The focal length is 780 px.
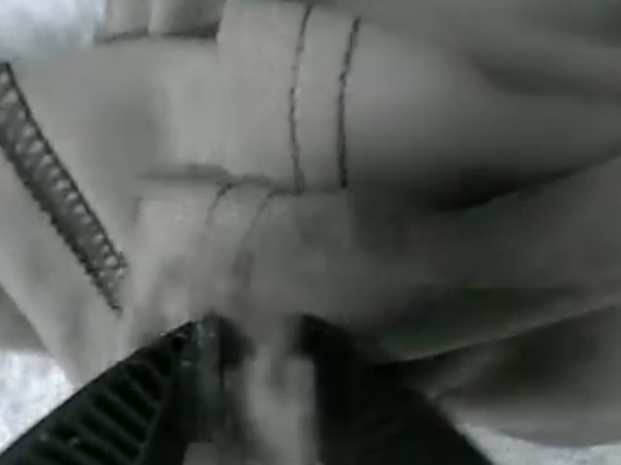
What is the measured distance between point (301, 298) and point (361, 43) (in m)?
0.045

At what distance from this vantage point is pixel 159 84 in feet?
0.394

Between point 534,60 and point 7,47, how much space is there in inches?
3.23

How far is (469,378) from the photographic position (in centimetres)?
15.0

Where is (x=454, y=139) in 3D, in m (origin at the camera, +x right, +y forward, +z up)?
(0.023, 0.128, 0.015)

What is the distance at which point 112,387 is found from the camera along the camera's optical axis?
0.110 metres

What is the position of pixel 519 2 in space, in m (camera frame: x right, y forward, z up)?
(0.031, 0.118, 0.034)

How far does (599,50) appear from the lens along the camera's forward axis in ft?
0.404

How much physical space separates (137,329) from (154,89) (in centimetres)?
4.4

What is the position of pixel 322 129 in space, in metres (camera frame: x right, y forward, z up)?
(0.002, 0.125, 0.017)

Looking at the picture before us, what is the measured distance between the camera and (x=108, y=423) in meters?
0.102

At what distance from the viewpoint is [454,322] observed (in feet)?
0.451

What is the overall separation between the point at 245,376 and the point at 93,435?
1.48 inches

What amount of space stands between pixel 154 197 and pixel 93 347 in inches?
1.29

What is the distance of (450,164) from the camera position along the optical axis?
0.131 m

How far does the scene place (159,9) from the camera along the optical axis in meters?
0.114

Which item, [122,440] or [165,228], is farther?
[165,228]

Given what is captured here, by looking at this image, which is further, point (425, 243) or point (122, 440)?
point (425, 243)

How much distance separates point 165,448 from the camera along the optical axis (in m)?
0.110

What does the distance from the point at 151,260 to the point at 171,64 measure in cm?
3.4
